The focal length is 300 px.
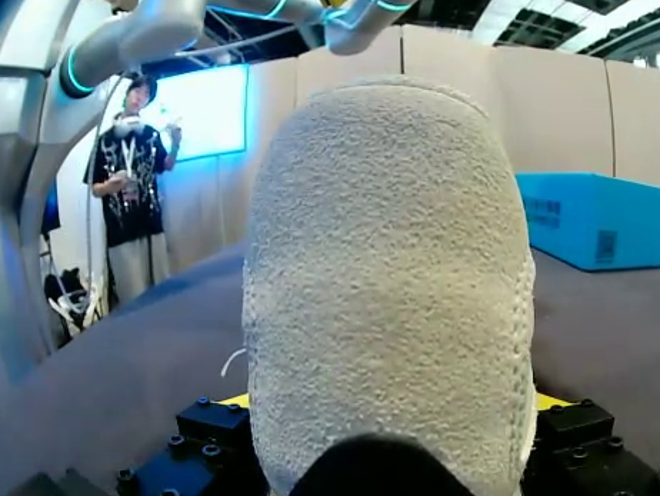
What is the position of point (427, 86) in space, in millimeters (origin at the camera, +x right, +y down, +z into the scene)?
(23, -44, 69)

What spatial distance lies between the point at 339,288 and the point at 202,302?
1.027 feet

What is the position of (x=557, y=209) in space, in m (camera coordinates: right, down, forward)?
(0.351, -0.071, 0.371)

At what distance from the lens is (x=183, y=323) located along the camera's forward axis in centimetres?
27.4

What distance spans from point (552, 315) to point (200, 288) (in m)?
0.42

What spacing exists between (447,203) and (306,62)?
219.2cm

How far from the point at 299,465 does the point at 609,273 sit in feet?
1.48

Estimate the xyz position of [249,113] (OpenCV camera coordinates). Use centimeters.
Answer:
(-59.1, -91.6, 188.4)

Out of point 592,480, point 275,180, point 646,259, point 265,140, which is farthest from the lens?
point 265,140

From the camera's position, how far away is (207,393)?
0.16 meters

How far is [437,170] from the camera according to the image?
6.2 centimetres

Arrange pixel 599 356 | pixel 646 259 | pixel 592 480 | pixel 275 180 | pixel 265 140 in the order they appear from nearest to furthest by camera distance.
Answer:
pixel 592 480, pixel 275 180, pixel 599 356, pixel 646 259, pixel 265 140

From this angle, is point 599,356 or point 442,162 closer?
point 442,162

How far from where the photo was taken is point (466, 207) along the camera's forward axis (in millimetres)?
61

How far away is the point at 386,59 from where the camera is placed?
1.50m

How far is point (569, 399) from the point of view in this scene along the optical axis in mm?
109

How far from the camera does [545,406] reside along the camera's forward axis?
0.221 feet

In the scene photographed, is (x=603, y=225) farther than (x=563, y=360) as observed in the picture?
Yes

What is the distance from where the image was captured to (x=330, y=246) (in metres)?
0.07

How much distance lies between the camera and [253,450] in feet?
0.24

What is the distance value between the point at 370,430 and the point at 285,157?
66 millimetres

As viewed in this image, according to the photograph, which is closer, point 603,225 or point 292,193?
point 292,193

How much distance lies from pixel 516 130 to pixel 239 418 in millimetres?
2001
